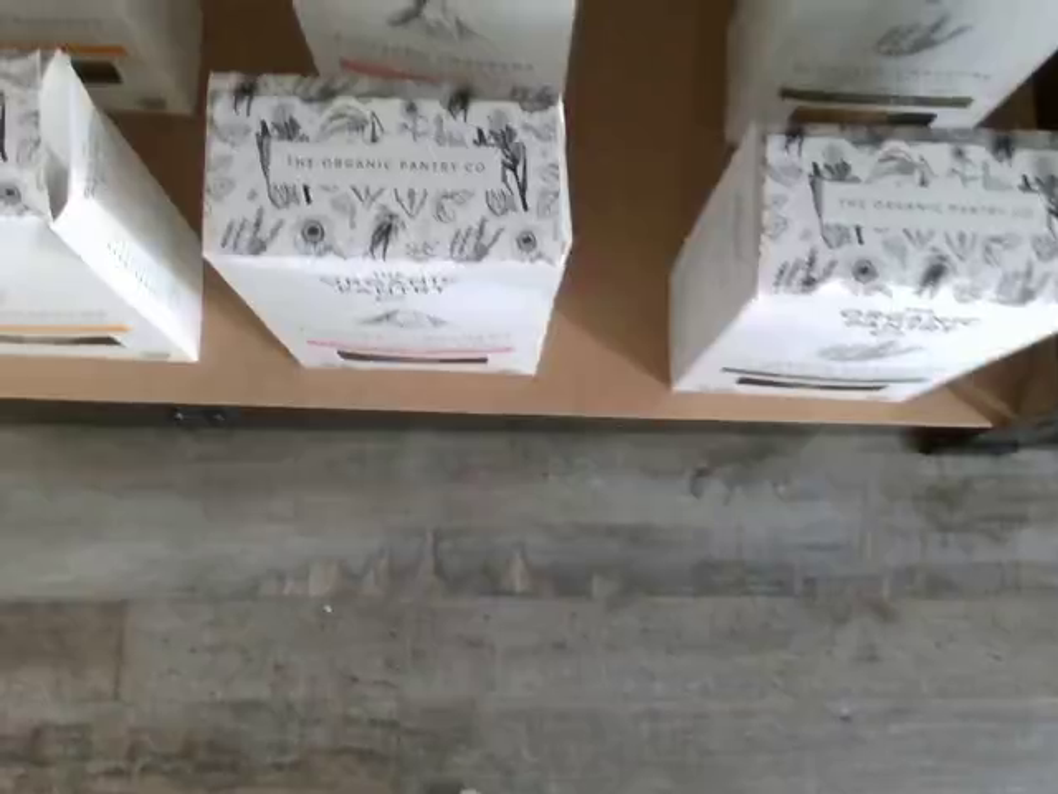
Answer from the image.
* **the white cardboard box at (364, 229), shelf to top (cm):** 18.7
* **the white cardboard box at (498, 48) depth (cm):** 43.8
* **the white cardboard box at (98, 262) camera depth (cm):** 36.8
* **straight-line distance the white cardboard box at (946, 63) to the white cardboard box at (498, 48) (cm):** 20.0
